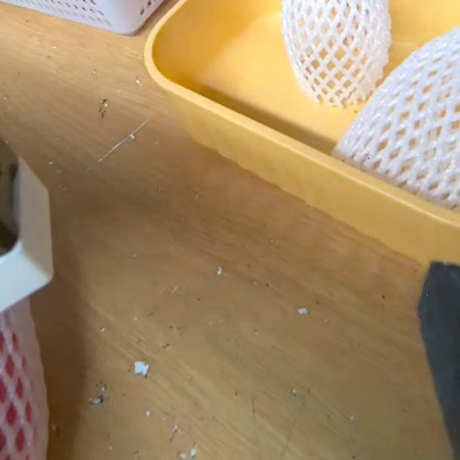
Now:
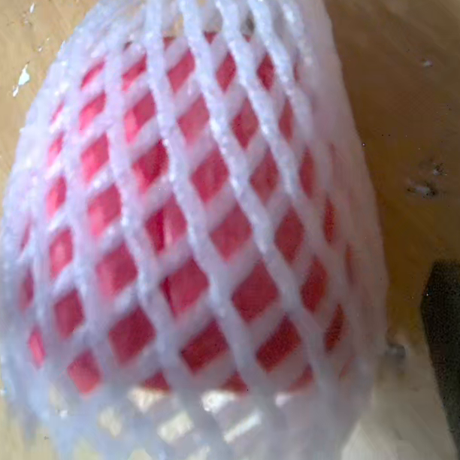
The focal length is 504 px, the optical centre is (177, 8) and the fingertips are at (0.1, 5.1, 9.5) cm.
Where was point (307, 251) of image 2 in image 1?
[18, 425]
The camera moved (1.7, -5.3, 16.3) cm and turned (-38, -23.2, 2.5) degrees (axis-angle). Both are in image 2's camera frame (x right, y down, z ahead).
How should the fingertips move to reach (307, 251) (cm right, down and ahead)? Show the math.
In image 1: (18, 425)
Lens distortion: small, but non-square pixels can throw off triangulation
Depth by eye ≈ 8.6 cm
Right of the camera ≈ 2.2 cm
Down from the camera ≈ 3.9 cm
From the fingertips = (right, down, depth) - fingertips = (2.2, 3.9, 8.6) - (0.1, 5.1, 9.5) = (2.1, -1.2, -0.9) cm
Between the fingers? maybe
